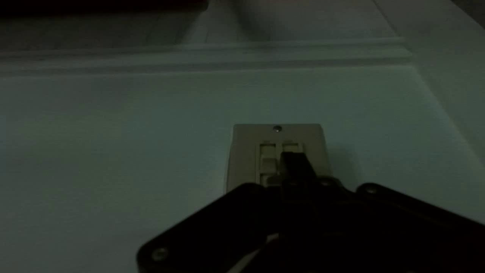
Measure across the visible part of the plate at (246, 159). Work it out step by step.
Actual size ≈ 6.8 cm
Edge pixels: (228, 158), (326, 145)
Apparent size = √((326 − 228)² + (158 − 145)²) = 99 px
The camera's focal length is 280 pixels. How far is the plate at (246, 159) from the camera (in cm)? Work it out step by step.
Depth = focal length × actual size ÷ apparent size = 280 × 6.8 ÷ 99 = 19.2 cm
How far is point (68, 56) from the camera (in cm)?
36.8
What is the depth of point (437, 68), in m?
0.31
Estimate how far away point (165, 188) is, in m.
0.23
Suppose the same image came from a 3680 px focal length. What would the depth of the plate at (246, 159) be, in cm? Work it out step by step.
Depth = focal length × actual size ÷ apparent size = 3680 × 6.8 ÷ 99 = 252.8 cm
